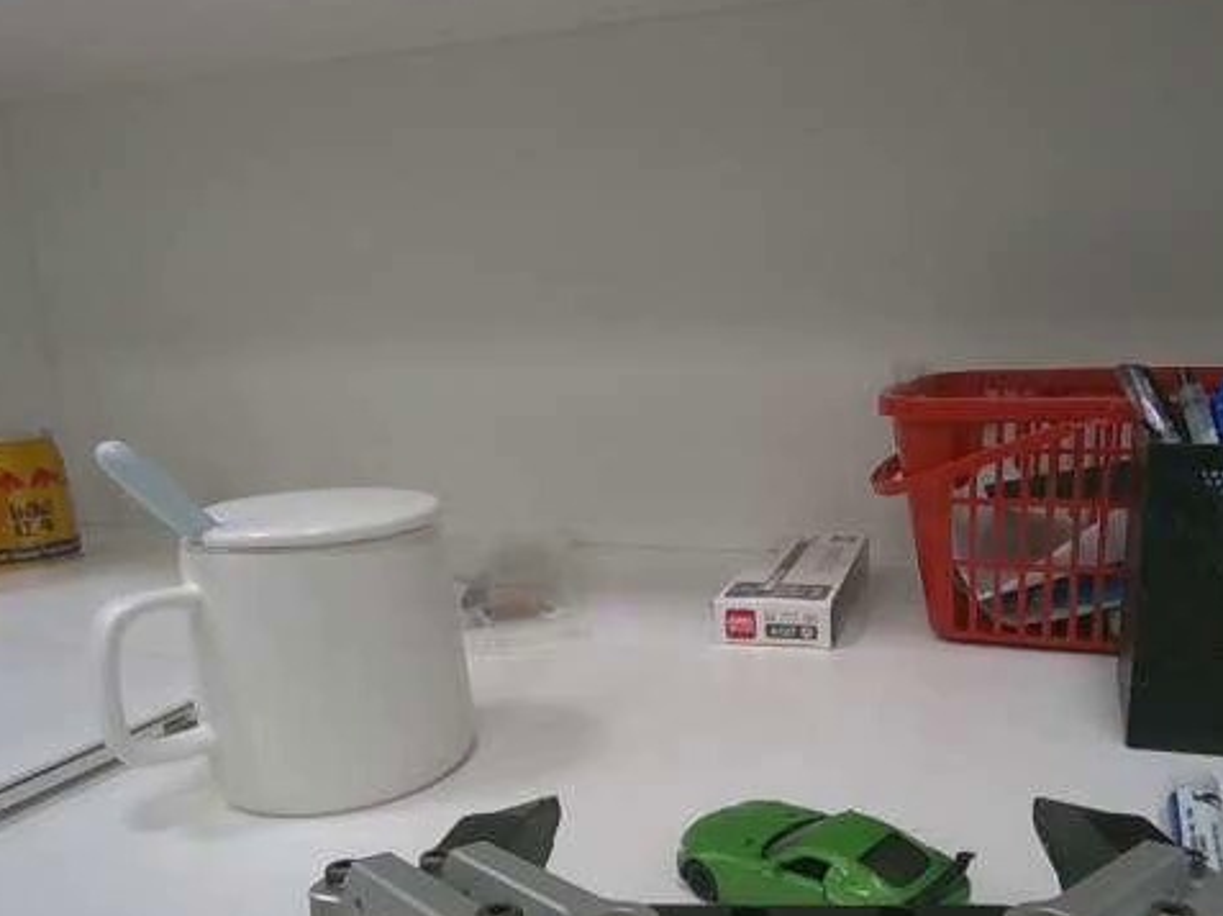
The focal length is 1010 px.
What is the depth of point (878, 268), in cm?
59.6
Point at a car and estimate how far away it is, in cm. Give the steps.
Position in the image: (819, 855)
Edge pixels: (678, 854), (944, 854)
Apparent size = 944 - 678 = 266 px
Real size ~ 7.1 cm
Depth = focal length * real size / apparent size = 1010 * 7.1 / 266 = 27.0 cm
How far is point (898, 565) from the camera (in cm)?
62.0
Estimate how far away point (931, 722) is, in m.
0.390
